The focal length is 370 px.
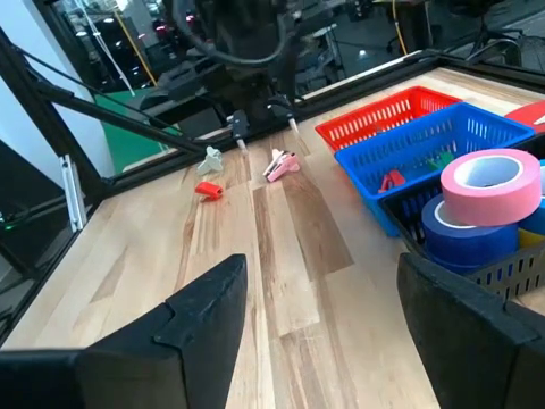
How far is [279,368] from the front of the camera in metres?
0.268

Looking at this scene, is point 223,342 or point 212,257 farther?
point 212,257

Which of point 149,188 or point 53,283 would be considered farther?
point 149,188

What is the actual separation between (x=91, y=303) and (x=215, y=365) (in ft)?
1.406

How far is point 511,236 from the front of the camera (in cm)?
23.8

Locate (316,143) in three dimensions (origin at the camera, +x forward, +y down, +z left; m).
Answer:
(0.603, -0.100, -0.073)

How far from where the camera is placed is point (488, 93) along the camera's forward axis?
52.2cm

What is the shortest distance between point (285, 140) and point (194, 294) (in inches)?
23.93

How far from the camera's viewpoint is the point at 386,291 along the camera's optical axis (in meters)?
0.288

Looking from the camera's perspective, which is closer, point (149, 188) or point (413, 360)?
point (413, 360)

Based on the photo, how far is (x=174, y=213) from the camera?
0.581 metres

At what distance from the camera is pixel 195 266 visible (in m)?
0.427

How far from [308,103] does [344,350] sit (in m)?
0.592

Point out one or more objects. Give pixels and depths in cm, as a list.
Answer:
- tape [513,199]: 21.8 cm

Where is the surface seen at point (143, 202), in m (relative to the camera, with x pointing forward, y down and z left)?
(0.672, -0.003, 0.230)

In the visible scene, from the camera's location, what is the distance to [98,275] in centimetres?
49.9

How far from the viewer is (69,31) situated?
11.206ft

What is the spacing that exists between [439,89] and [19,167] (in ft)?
8.182
